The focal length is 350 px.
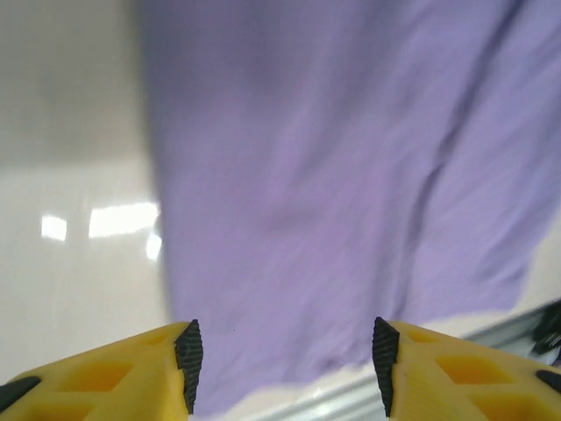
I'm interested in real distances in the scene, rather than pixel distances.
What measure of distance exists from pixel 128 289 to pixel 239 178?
0.239ft

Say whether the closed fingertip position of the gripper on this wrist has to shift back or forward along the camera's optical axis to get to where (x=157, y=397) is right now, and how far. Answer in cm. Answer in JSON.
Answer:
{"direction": "back", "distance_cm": 2.8}

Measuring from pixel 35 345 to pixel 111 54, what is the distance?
0.131 m

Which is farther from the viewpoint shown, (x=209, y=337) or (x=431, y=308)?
(x=431, y=308)

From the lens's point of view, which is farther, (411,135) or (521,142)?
(521,142)

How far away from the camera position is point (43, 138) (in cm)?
11.9

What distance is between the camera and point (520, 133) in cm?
21.3

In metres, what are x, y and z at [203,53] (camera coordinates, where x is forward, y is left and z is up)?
(0.125, 0.028, 0.057)

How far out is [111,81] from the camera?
0.119m

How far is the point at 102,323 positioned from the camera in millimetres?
161

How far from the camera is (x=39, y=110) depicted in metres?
0.115

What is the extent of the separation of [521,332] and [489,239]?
0.578ft

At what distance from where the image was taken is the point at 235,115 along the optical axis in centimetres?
14.0

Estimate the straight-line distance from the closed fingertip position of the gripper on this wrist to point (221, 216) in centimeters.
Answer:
7.8

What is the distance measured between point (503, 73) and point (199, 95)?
0.163 metres

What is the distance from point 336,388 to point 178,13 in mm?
265

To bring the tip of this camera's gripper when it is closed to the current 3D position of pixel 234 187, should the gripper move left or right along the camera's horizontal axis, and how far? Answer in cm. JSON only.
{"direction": "left", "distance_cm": 2.2}

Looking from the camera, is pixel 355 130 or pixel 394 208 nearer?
pixel 355 130

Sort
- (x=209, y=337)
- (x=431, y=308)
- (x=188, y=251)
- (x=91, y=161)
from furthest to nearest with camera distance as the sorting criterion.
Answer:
(x=431, y=308)
(x=209, y=337)
(x=188, y=251)
(x=91, y=161)

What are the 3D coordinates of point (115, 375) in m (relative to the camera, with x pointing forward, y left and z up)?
(0.072, 0.035, -0.035)

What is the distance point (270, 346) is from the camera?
21.4cm

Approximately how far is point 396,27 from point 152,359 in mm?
155

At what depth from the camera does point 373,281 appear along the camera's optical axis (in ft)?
0.729

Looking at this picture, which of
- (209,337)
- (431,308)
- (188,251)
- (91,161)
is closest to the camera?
(91,161)

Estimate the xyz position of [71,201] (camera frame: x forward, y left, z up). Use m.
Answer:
(0.132, 0.081, 0.003)

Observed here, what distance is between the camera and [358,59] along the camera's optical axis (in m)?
0.148

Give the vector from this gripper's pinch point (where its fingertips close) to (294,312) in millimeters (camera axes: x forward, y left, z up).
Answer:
(114, -7, -27)
